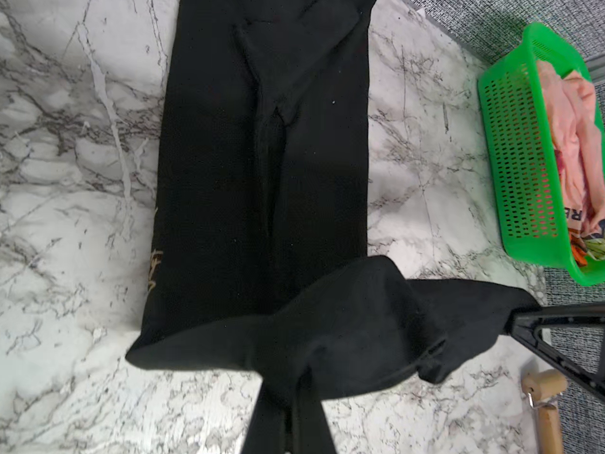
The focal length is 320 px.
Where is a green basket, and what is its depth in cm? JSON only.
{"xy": [524, 168], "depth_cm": 48.3}
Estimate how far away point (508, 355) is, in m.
0.479
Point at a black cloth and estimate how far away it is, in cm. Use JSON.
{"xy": [271, 132], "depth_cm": 31.8}
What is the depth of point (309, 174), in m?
0.329
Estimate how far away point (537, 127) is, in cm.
46.3
